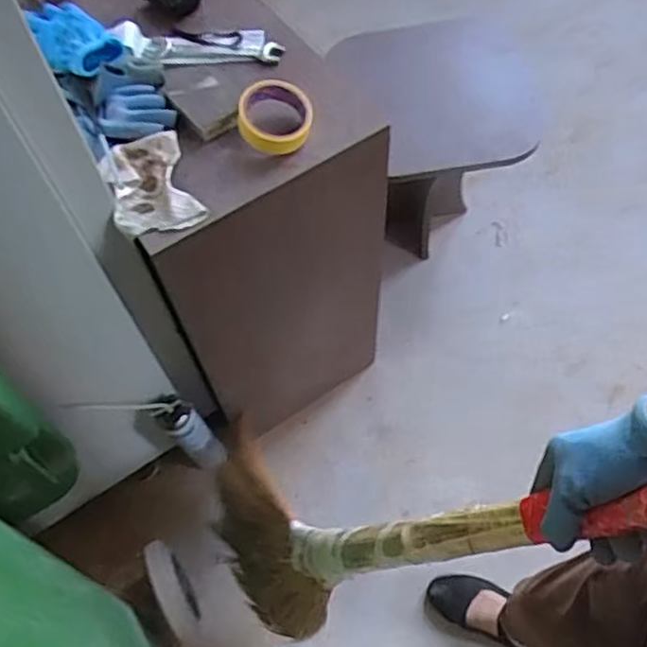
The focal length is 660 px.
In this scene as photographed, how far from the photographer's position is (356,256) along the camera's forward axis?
1144 millimetres

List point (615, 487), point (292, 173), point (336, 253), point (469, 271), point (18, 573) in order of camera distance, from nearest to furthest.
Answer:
point (615, 487) < point (18, 573) < point (292, 173) < point (336, 253) < point (469, 271)

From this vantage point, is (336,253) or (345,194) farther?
(336,253)

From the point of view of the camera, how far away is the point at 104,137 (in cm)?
84.8

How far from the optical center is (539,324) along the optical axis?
1.574 metres

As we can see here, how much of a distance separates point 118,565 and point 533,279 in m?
1.150

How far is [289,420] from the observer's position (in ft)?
4.724

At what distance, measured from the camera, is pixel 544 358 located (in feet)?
5.041

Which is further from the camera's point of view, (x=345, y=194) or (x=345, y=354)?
(x=345, y=354)

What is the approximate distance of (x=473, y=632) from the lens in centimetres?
121.9

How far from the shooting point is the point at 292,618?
105.6cm

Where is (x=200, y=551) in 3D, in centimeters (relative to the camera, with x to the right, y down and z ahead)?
(-26.3, 48.6, 141.0)

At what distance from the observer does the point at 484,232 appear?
5.567 ft

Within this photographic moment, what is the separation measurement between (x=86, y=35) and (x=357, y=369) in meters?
0.836

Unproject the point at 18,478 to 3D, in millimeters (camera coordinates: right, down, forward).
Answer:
(-402, 204, 872)

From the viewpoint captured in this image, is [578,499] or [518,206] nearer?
[578,499]

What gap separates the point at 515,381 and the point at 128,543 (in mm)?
905

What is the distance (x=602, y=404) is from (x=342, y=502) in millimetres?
617

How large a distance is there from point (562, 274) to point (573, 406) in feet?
1.160

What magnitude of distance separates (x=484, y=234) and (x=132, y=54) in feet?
3.395

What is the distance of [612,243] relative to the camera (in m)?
1.710

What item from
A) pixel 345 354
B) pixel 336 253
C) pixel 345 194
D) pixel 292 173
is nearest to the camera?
pixel 292 173

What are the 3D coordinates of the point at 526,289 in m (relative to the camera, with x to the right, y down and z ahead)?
(0.499, -0.083, 1.629)
